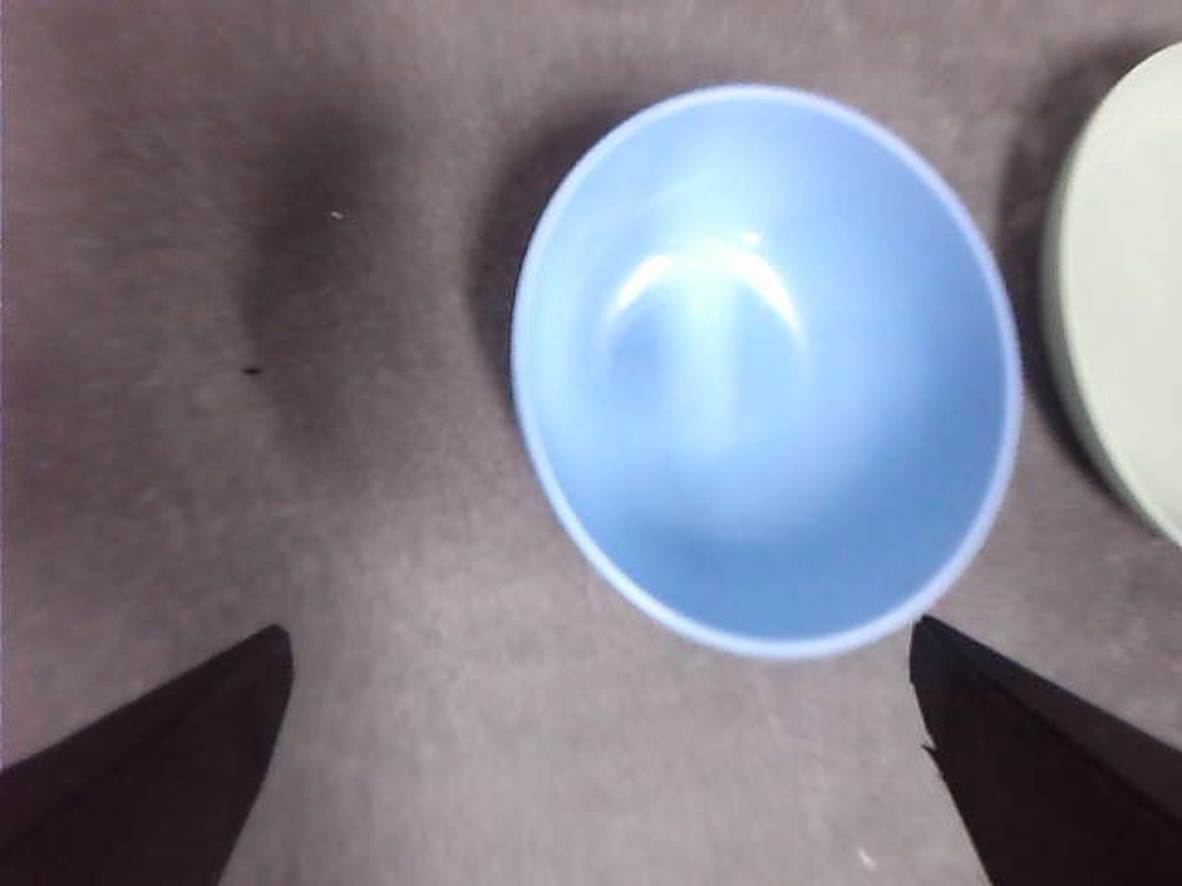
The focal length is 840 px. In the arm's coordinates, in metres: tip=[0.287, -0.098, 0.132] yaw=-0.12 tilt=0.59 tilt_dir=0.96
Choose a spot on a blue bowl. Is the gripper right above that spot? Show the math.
Blue bowl: at (765, 349)
Where the gripper would land: (486, 612)
Error right in the image ≈ 0.083 m
Error up in the image ≈ 0.078 m
Image right, in the arm's axes = (cos(yaw), sin(yaw)) = (cos(-0.12), sin(-0.12)) = (0.993, -0.120)
Image up, in the arm's axes = (-sin(yaw), cos(yaw)) = (0.120, 0.993)
Move = error right × image right + error up × image up = 0.083 × (0.993, -0.120) + 0.078 × (0.120, 0.993) = (0.092, 0.067) m
New position = tip + move = (0.287, -0.098) + (0.092, 0.067) = (0.379, -0.031) m
Length of the move = √(0.092² + 0.067²) = 0.114 m
Lined up (within 0.02 m)? 0.114 ≥ 0.02, so no
